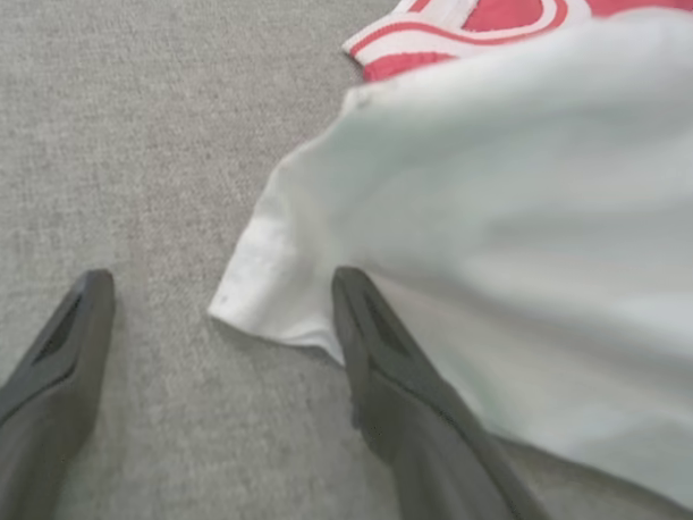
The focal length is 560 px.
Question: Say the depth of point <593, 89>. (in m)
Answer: 0.096 metres

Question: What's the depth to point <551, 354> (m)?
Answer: 0.105 metres

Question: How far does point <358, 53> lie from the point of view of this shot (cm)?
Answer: 16.4 centimetres

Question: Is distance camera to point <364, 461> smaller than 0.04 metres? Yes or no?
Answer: no

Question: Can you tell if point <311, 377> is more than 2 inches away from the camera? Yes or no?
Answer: yes

